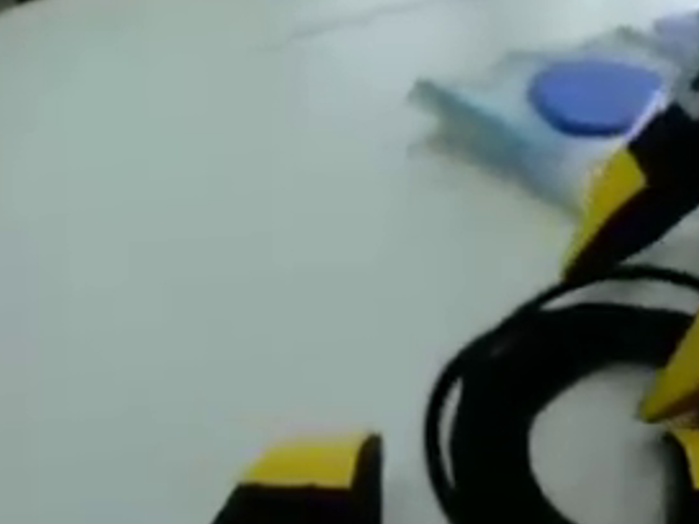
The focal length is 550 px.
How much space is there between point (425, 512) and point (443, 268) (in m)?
0.09

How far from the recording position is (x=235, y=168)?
10.41 inches

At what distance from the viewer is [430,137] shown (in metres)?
0.27

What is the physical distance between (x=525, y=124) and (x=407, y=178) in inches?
2.83

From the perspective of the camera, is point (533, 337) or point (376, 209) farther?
point (376, 209)

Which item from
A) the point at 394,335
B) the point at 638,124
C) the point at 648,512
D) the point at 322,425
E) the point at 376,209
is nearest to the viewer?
the point at 648,512

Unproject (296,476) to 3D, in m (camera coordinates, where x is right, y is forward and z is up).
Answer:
(-0.012, 0.099, -0.040)

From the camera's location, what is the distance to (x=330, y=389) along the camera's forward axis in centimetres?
16.3

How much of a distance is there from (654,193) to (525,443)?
0.275ft

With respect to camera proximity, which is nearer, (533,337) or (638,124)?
(533,337)

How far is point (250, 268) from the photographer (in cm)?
20.8

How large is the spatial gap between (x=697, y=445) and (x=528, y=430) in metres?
0.06

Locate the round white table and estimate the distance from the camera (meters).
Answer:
(163, 193), 0.253 meters

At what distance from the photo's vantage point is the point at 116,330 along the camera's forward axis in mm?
190

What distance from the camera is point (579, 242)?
0.531ft

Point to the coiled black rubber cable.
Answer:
(561,466)

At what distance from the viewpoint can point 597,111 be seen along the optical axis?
0.26m

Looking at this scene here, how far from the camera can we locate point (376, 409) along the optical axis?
15.6 cm

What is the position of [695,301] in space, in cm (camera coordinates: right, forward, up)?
(12.1, 16.6, -1.7)
